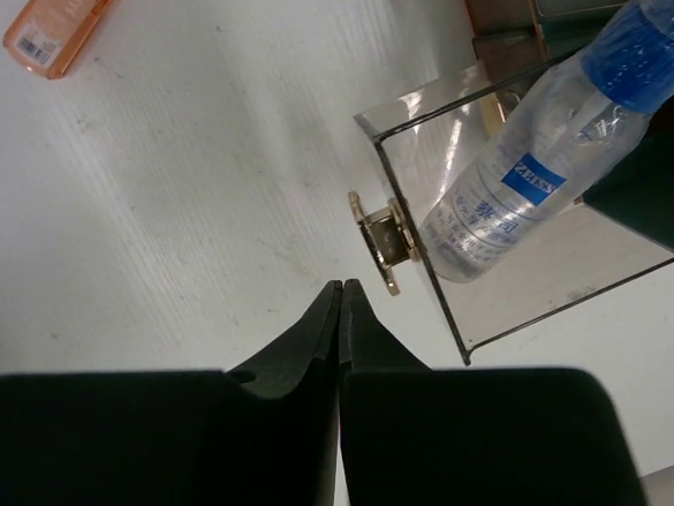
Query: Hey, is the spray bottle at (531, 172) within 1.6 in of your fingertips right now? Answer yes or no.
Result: no
